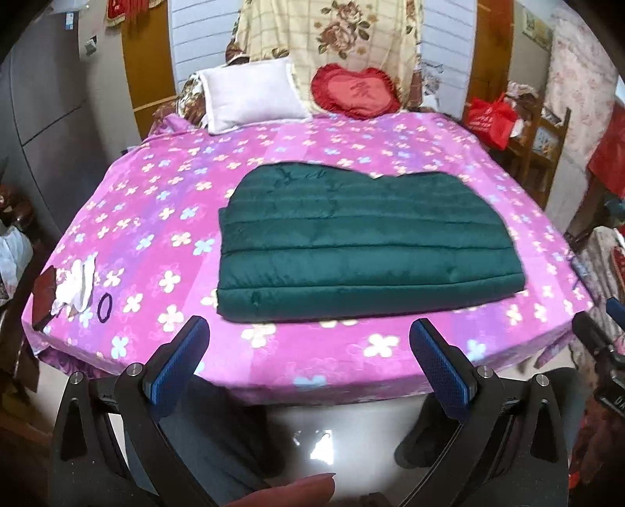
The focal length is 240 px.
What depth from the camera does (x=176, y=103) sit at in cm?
84.3

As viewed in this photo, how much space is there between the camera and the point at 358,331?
0.915 feet

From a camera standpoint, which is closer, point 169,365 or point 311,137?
point 169,365

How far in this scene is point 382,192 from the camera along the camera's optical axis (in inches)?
13.31

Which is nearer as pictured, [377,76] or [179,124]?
[179,124]

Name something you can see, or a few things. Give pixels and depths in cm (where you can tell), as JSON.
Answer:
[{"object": "hair tie", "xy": [104, 307]}, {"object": "pink flowered bed", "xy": [163, 218], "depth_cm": 42.7}, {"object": "white pillow", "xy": [250, 95], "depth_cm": 78.2}, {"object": "red heart cushion", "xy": [357, 92], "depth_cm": 96.6}]

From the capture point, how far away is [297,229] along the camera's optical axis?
0.930ft

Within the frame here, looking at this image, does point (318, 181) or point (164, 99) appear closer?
point (318, 181)

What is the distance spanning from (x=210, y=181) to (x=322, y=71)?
90.7cm

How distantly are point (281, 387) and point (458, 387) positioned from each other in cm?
21.9

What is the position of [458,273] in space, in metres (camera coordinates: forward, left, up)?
(0.263, -0.188, -0.023)

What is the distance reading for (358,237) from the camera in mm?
270

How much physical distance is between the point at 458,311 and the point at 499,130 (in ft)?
4.292

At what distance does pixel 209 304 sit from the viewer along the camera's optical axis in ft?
0.976

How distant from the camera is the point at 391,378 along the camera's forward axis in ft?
0.780

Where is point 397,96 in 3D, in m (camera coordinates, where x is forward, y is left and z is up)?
(1.002, -0.465, 0.835)

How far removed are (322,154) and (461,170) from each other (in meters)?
0.440

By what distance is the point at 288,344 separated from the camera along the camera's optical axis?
0.880 ft
